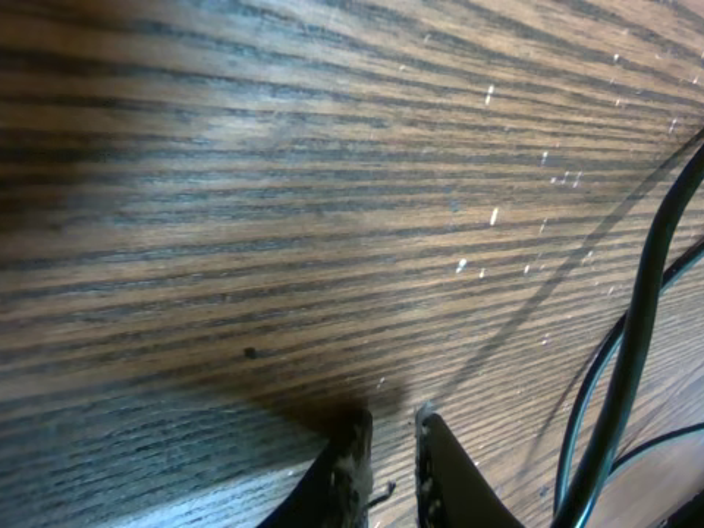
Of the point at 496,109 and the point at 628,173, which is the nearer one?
the point at 496,109

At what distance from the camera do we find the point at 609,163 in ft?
0.311

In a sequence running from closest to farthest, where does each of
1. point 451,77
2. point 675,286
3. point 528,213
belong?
point 451,77
point 528,213
point 675,286

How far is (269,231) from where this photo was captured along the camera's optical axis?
65mm

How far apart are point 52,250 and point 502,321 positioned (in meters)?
0.083

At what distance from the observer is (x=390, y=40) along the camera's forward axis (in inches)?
2.37

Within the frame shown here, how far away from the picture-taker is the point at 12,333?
0.184 feet

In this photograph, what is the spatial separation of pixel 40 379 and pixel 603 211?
0.106 metres

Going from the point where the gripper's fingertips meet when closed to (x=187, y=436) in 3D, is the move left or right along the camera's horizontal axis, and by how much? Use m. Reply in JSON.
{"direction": "left", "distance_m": 0.033}

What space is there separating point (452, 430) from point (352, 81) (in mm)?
87

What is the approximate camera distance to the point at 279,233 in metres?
0.066

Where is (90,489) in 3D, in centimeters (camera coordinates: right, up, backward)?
(-3.7, -3.2, -7.1)

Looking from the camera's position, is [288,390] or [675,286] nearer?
[288,390]

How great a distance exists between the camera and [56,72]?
47 millimetres

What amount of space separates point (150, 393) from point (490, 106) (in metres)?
0.065

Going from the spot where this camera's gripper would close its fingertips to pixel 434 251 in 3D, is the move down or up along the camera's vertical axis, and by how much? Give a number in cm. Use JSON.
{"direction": "up", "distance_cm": 3.6}

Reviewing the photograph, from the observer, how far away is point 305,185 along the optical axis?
0.064 meters

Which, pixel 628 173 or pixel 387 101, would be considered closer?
pixel 387 101

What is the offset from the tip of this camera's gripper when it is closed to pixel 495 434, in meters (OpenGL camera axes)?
(0.031, -0.013, -0.033)

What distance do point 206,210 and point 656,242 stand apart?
0.090 metres

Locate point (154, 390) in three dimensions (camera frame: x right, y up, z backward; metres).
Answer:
(-0.027, -0.018, -0.069)

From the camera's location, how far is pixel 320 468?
0.069m

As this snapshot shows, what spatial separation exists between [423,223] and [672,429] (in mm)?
232

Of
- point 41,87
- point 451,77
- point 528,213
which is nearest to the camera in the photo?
point 41,87

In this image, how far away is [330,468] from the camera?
0.068m

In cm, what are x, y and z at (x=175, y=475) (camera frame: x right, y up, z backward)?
(-2.8, -3.4, -7.8)

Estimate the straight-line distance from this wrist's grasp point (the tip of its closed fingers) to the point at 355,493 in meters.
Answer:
0.019
